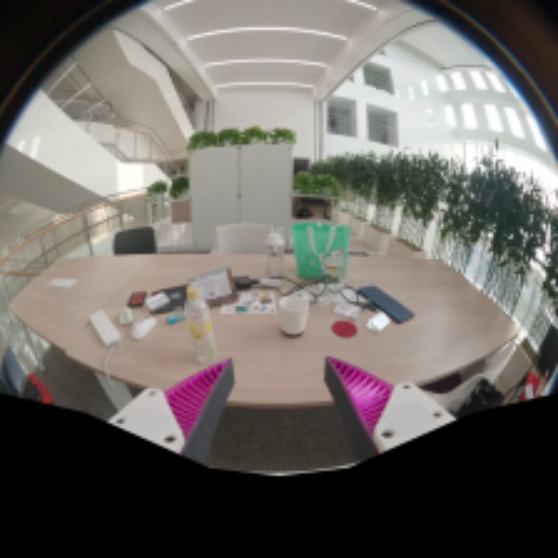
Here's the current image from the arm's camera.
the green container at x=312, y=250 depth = 990 millimetres
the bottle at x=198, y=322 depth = 483 millimetres
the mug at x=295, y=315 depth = 629 millimetres
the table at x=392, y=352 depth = 590 millimetres
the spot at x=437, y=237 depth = 2568 millimetres
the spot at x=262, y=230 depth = 1378 millimetres
